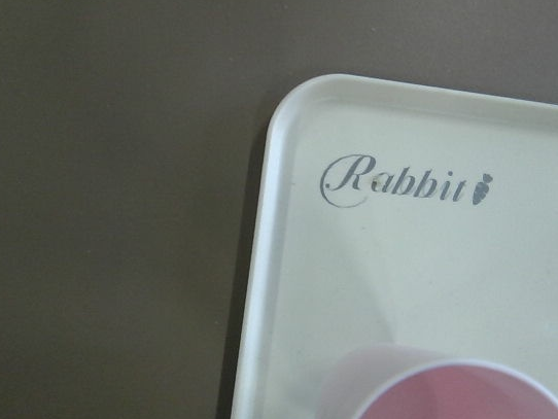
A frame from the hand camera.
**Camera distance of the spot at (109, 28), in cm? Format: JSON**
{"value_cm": 23.3}

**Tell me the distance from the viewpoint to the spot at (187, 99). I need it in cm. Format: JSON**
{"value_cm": 23.4}

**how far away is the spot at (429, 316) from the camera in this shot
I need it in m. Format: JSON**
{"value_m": 0.237}

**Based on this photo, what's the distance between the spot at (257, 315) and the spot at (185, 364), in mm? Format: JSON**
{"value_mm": 42}

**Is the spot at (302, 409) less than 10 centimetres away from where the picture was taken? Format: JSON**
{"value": false}

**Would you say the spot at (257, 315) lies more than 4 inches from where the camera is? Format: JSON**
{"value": true}

